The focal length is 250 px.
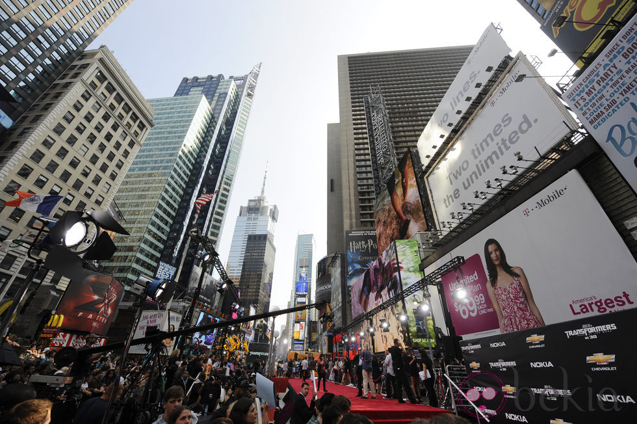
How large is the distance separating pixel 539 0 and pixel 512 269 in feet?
86.1

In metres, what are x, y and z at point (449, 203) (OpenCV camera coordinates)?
(9.98, -0.67, 19.12)

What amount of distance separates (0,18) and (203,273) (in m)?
61.7

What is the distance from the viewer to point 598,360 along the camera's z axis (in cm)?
385

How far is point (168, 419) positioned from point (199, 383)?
6125 millimetres

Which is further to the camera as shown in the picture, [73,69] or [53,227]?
[73,69]

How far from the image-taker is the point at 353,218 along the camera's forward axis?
56.1 meters

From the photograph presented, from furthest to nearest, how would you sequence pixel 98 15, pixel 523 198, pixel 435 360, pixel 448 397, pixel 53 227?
1. pixel 98 15
2. pixel 435 360
3. pixel 523 198
4. pixel 448 397
5. pixel 53 227

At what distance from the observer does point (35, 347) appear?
13898 mm

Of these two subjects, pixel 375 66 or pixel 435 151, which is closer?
pixel 435 151

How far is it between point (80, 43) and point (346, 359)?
80.8 metres

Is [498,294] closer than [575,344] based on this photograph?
No

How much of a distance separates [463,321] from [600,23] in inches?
739

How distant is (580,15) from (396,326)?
24601 mm

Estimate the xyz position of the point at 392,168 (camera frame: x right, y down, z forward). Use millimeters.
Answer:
(10311, -5988, 34781)

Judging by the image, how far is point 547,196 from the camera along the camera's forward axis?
34.9ft

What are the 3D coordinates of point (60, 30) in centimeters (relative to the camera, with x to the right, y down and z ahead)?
(-5175, -3626, 5028)

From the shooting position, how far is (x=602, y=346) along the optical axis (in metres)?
3.83

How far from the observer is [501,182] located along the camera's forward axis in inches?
546

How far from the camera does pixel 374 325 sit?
2602 cm

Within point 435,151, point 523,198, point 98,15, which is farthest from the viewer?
point 98,15

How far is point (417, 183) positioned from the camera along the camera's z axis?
24.4m

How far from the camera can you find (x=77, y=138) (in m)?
44.3
